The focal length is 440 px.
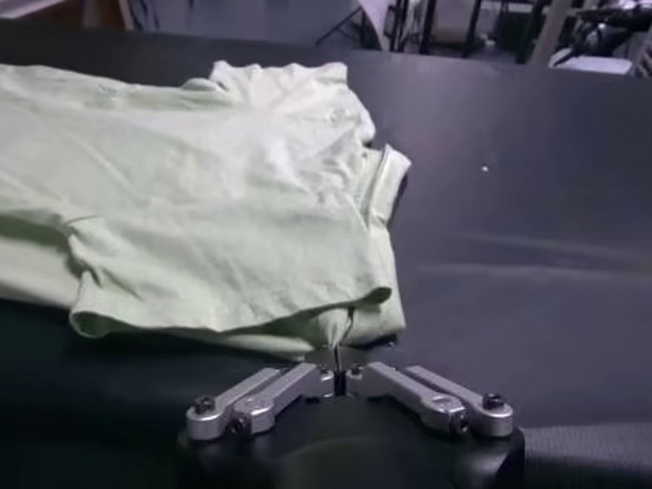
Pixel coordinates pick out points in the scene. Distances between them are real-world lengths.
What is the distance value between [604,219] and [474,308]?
0.548ft

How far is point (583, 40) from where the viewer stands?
1739 millimetres

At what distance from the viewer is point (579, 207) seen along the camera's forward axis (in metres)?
0.37

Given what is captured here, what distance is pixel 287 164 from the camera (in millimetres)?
352

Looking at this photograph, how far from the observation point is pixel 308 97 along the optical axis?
470 mm

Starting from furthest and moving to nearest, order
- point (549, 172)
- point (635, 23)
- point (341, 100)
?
point (635, 23) > point (341, 100) > point (549, 172)

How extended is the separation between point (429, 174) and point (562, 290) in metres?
0.15

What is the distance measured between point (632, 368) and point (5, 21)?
894mm

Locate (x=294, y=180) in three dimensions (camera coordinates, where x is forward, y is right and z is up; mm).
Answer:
(331, -24, 49)

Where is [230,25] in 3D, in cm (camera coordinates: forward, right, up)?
(359.2, -79.0, 180.1)

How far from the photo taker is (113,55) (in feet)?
1.91

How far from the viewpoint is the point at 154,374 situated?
0.23m

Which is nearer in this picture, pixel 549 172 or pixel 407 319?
pixel 407 319

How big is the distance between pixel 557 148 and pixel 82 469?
0.47 meters

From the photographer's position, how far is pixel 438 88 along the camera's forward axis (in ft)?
1.81

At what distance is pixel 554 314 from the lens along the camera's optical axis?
0.28 m

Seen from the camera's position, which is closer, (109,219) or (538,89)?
(109,219)

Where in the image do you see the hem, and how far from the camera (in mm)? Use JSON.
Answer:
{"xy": [344, 326], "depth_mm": 253}
